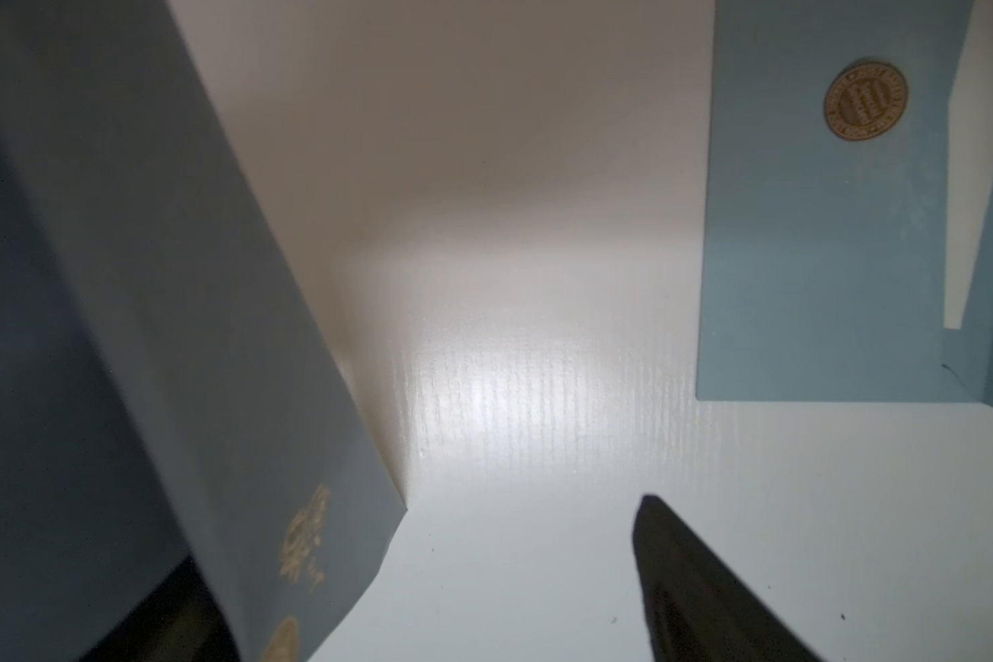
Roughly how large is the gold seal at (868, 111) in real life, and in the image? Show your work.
True span ~ 2.7 cm
Endpoints: (854, 65), (877, 136)
Span in the image = sqrt((877 - 854)**2 + (136 - 65)**2) = 75 px
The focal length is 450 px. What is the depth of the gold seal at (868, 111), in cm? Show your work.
Distance = focal length * true span / span in the image = 450 * 2.7 / 75 = 16.2 cm
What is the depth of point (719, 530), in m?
0.206
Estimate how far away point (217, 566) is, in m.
0.080
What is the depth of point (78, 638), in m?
0.084
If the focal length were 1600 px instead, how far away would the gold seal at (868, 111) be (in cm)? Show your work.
Distance = focal length * true span / span in the image = 1600 * 2.7 / 75 = 57.6 cm
